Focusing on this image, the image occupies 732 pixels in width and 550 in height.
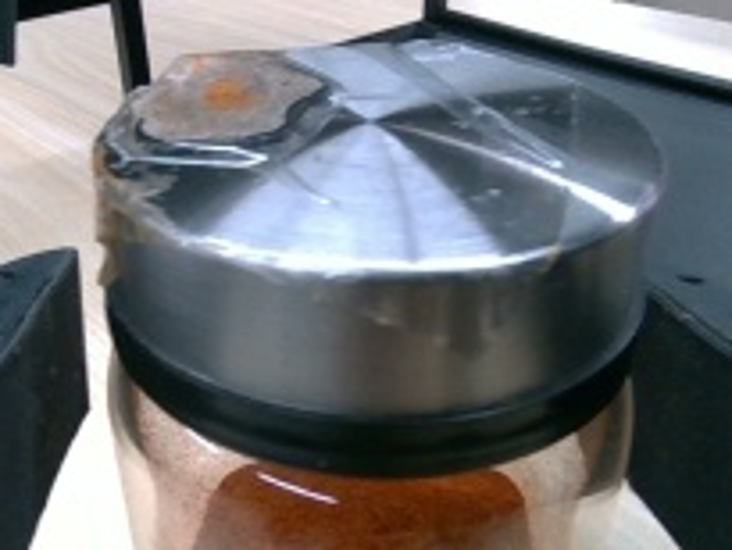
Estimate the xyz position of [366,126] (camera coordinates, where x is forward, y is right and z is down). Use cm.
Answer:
(7.9, 0.0, -1.5)

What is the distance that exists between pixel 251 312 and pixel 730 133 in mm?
374

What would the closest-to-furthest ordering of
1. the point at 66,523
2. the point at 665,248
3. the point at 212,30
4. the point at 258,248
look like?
the point at 258,248 → the point at 66,523 → the point at 665,248 → the point at 212,30

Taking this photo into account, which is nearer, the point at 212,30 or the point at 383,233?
the point at 383,233

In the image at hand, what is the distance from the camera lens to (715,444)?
3.33 inches

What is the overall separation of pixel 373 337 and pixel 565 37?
52.3 centimetres

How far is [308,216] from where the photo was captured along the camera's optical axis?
2.56 inches

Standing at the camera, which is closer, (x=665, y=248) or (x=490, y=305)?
(x=490, y=305)

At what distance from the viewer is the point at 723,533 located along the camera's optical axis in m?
0.084

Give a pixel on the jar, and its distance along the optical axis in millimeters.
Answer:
(383, 230), 64 millimeters

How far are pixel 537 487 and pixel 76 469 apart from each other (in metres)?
0.160

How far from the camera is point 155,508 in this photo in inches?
3.01

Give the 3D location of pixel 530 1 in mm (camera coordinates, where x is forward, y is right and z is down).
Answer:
(622, 126, -214)

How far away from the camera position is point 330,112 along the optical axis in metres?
0.081

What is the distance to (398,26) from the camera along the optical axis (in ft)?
1.721

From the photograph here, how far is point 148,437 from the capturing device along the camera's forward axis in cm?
7.3

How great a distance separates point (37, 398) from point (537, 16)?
1.852 ft

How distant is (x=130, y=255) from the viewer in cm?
6.7
